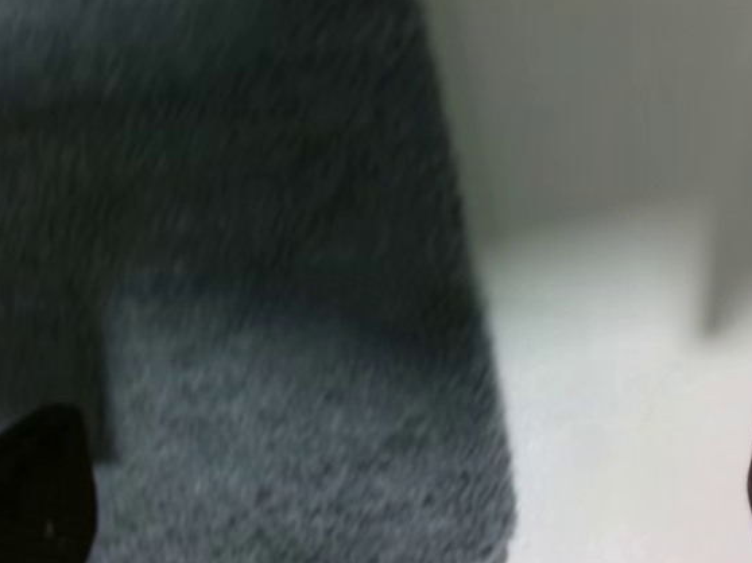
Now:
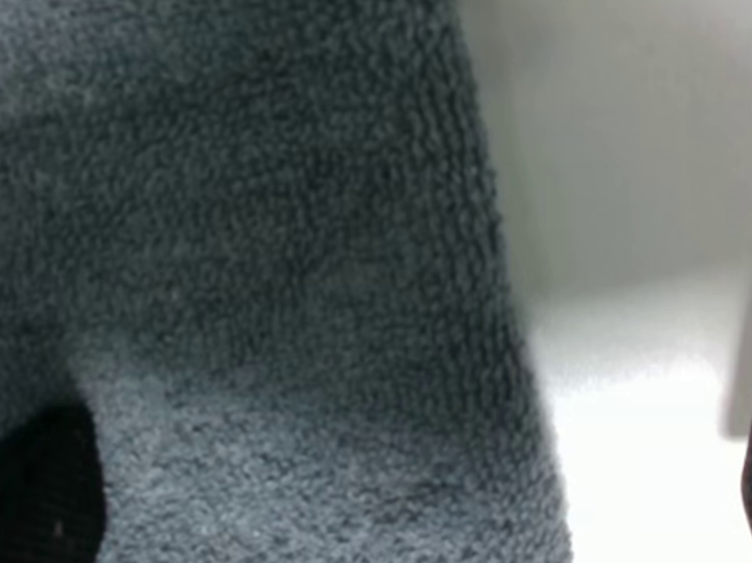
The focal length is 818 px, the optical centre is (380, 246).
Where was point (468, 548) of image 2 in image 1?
[429, 496]
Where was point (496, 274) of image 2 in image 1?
[459, 248]
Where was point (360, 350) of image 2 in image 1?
[343, 315]
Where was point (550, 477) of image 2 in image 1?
[503, 434]
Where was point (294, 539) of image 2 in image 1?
[277, 492]
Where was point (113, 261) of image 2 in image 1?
[131, 234]
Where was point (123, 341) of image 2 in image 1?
[132, 308]
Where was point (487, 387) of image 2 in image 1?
[452, 349]
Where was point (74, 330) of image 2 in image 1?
[88, 296]
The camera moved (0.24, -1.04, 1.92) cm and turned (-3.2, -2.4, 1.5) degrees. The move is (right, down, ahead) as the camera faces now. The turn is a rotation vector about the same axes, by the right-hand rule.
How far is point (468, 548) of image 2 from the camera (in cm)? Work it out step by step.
Match in image 1: (429, 496)
Lens distortion: small
With the camera's turn undone = (429, 496) rotated by (3.2, 2.4, -1.5) degrees = (468, 446)
Parallax in y = 446 - 548 = -102 px
Pixels from centre = 446 - 246 = 200 px
Depth = (focal length * move down - pixels from centre * move ahead) / parallax = (818 * (-1.04) - 200 * 1.92) / (-102) = (-850.72 - 384) / (-102) = -1234.72 / (-102) = 12.1 cm
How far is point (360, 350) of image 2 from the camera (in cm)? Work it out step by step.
Match in image 1: (343, 315)
Lens distortion: small
With the camera's turn undone = (343, 315) rotated by (3.2, 2.4, -1.5) degrees = (379, 270)
Parallax in y = 270 - 350 = -80 px
Pixels from centre = 270 - 246 = 24 px
Depth = (focal length * move down - pixels from centre * move ahead) / parallax = (818 * (-1.04) - 24 * 1.92) / (-80) = (-850.72 - 46.08) / (-80) = -896.8 / (-80) = 11.2 cm
